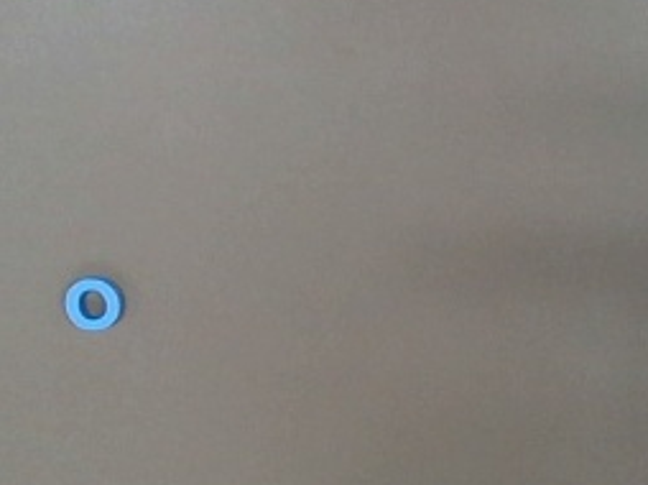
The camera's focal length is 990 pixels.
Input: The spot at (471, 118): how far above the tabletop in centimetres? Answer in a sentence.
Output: Its height is 0.0 cm.
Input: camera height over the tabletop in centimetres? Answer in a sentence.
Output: The camera is at 56.6 cm.
